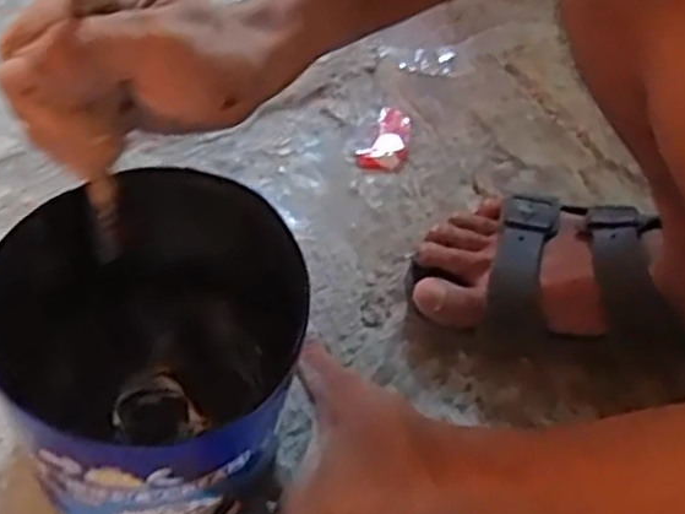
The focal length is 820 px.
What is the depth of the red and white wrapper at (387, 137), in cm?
66.1
